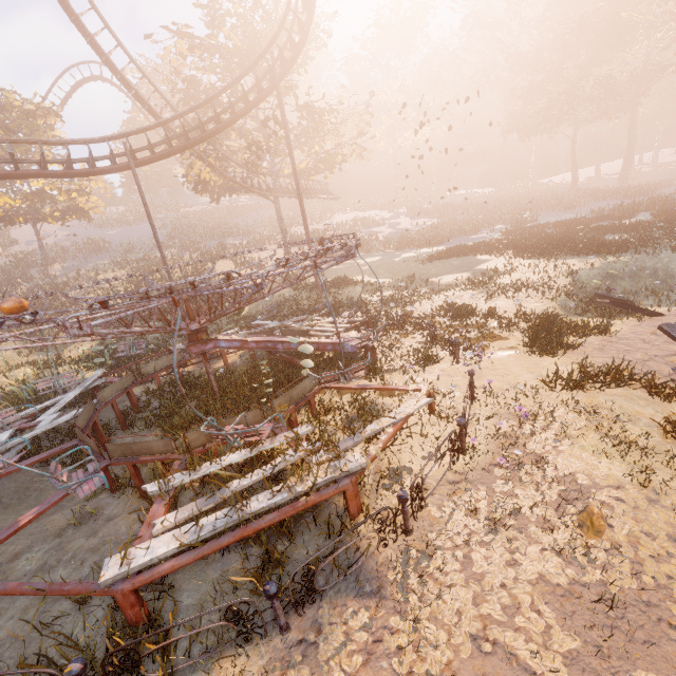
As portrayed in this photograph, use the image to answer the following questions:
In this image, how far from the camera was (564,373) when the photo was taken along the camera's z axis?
8219 millimetres

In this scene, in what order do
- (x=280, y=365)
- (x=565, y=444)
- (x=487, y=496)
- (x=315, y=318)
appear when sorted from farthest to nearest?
(x=315, y=318), (x=280, y=365), (x=565, y=444), (x=487, y=496)

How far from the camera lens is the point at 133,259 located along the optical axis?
125 feet

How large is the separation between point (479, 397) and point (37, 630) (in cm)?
842

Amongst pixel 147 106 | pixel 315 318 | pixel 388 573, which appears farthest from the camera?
pixel 147 106

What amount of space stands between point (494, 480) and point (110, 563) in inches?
225

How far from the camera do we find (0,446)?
8531mm

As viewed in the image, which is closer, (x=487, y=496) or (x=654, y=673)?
(x=654, y=673)

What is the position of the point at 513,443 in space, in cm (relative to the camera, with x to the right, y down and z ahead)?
(326, 195, 626)

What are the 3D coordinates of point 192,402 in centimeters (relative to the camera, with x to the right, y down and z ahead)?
(-451, 201, 1048)

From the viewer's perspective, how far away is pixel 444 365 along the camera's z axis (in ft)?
32.0

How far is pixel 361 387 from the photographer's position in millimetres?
8023

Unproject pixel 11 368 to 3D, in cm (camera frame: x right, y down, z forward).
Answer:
(-1847, 170, 1909)

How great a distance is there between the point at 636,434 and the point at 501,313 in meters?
7.20

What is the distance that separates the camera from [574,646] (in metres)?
3.36

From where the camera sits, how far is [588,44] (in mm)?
40594

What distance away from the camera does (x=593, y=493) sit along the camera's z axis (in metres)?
4.89

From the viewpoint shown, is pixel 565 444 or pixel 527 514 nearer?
pixel 527 514

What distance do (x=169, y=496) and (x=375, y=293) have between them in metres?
15.1

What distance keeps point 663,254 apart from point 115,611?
2047 centimetres

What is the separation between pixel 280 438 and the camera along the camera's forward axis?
256 inches

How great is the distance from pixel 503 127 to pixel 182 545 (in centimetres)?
6623
